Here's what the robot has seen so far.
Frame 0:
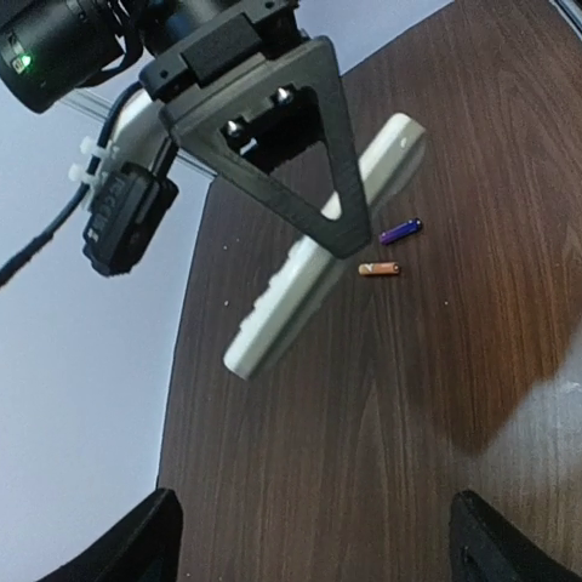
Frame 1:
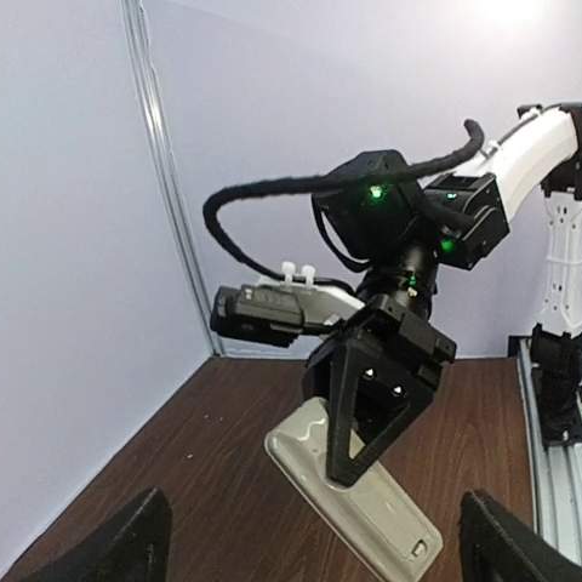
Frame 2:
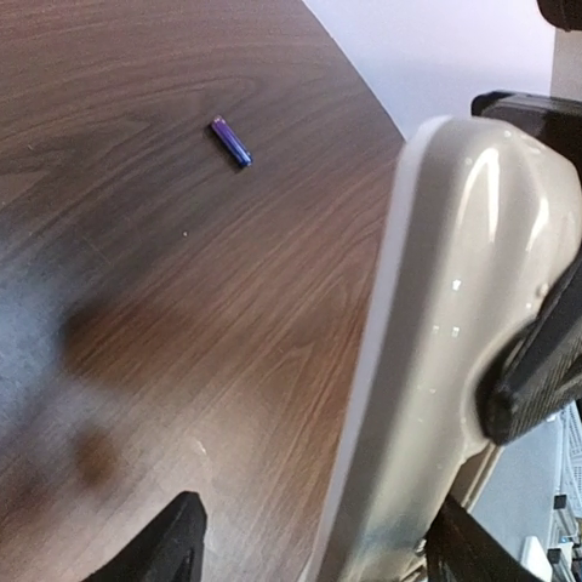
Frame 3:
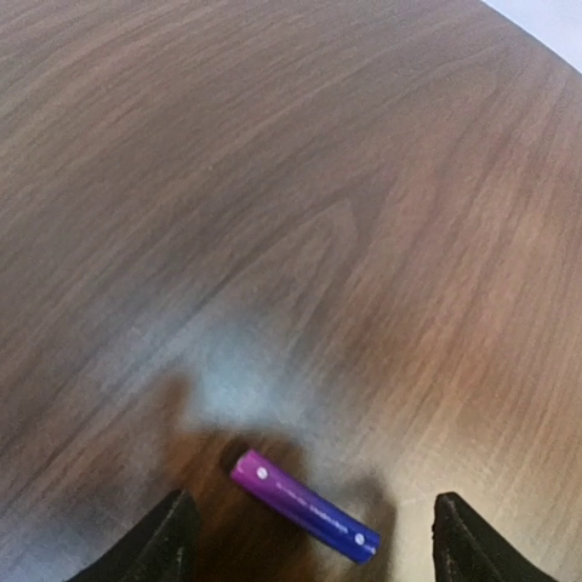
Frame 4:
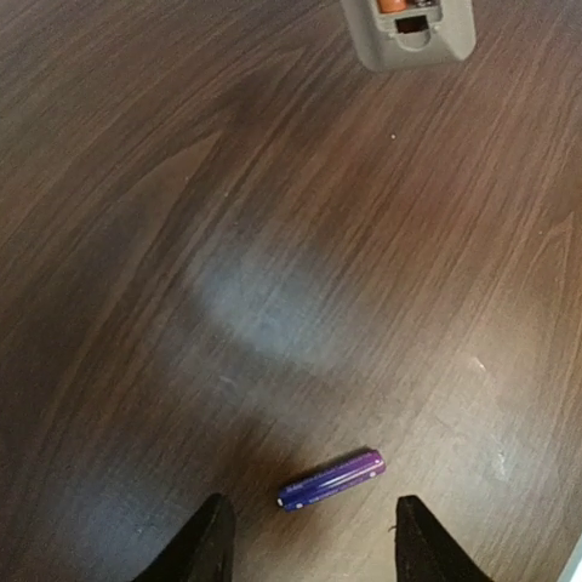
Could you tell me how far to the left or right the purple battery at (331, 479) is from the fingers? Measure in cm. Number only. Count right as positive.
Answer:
0.7
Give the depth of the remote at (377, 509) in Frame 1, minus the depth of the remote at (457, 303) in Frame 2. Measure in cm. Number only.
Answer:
15.6
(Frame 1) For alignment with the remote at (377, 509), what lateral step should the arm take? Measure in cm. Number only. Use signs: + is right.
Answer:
3.7
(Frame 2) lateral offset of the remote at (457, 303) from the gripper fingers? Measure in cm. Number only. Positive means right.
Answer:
2.0
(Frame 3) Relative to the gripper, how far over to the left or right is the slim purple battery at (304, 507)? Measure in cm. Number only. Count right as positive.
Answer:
-0.2
